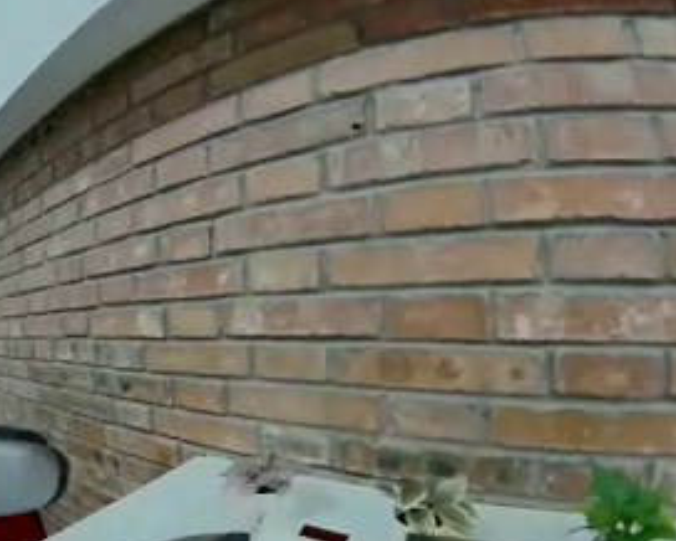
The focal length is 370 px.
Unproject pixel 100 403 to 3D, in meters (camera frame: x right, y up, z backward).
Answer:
(-0.477, -0.249, -0.637)

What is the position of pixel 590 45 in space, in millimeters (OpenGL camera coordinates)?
(253, 240, -333)

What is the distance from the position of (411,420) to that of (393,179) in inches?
10.46

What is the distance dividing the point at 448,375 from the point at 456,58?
1.119 feet

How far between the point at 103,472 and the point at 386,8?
37.66 inches

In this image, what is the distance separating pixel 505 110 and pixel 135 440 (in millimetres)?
756

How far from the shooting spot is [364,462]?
408 mm

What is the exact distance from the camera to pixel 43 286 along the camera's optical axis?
2.413ft

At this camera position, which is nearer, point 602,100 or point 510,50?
point 602,100

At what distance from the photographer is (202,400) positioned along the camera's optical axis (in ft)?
1.695

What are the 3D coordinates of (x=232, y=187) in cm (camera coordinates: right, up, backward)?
(-14.0, 11.4, -50.1)

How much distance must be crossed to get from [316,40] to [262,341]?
390 millimetres

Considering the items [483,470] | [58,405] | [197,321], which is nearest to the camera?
[483,470]

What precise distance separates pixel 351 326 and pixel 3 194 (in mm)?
1079

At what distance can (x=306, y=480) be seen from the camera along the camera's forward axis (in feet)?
1.405

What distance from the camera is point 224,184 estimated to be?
0.506m

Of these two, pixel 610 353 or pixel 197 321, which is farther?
pixel 197 321

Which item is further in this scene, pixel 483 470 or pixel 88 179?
pixel 88 179

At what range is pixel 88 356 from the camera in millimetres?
650

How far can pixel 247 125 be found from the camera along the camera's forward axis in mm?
496

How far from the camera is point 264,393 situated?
46.9cm

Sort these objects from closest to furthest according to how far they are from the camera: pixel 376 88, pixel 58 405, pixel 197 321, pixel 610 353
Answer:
pixel 610 353
pixel 376 88
pixel 197 321
pixel 58 405

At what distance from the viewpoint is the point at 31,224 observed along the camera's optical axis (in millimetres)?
768
